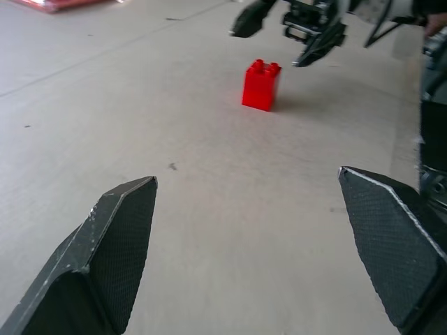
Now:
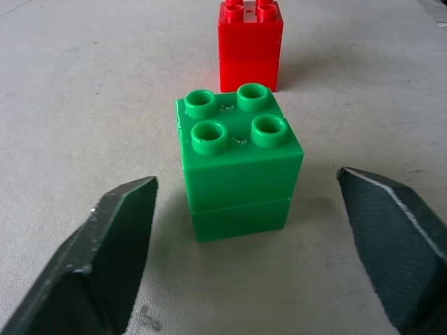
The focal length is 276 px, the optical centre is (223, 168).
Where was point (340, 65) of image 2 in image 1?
[315, 108]
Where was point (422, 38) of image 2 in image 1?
[380, 107]
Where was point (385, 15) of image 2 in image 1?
[372, 87]
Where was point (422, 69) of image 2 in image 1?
[361, 123]
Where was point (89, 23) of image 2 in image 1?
[191, 50]
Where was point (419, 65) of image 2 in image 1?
[361, 120]
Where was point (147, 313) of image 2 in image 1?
[171, 169]
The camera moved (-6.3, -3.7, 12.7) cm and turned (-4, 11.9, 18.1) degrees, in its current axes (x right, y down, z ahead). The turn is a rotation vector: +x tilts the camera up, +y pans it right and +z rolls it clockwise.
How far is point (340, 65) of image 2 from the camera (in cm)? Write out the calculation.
Match in image 1: (315, 108)
Lens distortion: small
With the camera's turn undone = (315, 108) rotated by (4, -11.9, -18.1) degrees = (231, 74)
Disparity in x = 231 − 340 = -109 px
Pixels from centre = 231 − 223 = 8 px
Depth = (focal length × move right − pixels from centre × move ahead) / disparity = (276 × (-6.3) − 8 × 12.7) / (-109) = (-1738.8 − 101.6) / (-109) = -1840.4 / (-109) = 16.9 cm
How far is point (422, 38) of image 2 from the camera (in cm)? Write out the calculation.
Match in image 1: (380, 107)
Lens distortion: small
With the camera's turn undone = (380, 107) rotated by (4, -11.9, -18.1) degrees = (288, 58)
Disparity in x = 288 − 422 = -134 px
Pixels from centre = 288 − 223 = 65 px
Depth = (focal length × move right − pixels from centre × move ahead) / disparity = (276 × (-6.3) − 65 × 12.7) / (-134) = (-1738.8 − 825.5) / (-134) = -2564.3 / (-134) = 19.1 cm
